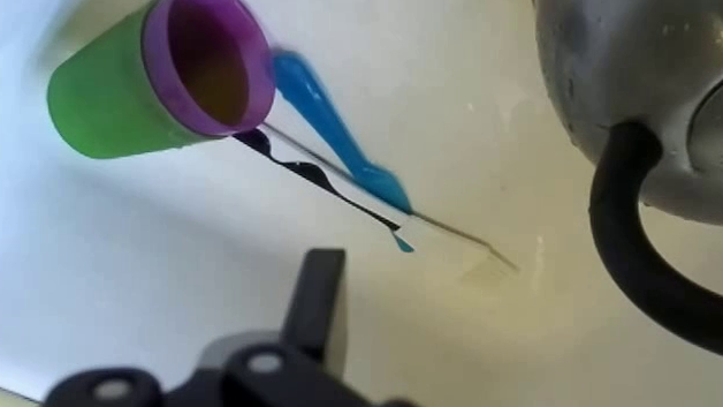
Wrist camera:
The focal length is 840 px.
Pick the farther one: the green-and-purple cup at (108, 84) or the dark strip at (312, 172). The dark strip.
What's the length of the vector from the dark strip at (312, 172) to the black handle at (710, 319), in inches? 12 inches.
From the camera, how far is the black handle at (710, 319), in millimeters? 259 millimeters.
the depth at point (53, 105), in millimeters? 459 millimeters.
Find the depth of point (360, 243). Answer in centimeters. 56 centimeters.
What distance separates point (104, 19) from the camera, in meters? 0.46 meters.
